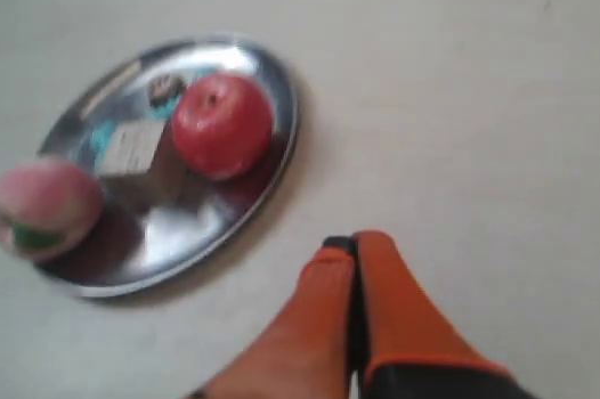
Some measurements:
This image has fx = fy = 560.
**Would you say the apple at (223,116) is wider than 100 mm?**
Nope.

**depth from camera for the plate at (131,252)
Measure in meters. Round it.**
About 0.46 m.

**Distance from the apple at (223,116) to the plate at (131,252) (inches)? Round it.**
That's roughly 5 in.

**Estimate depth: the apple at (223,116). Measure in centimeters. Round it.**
Looks like 43 cm.

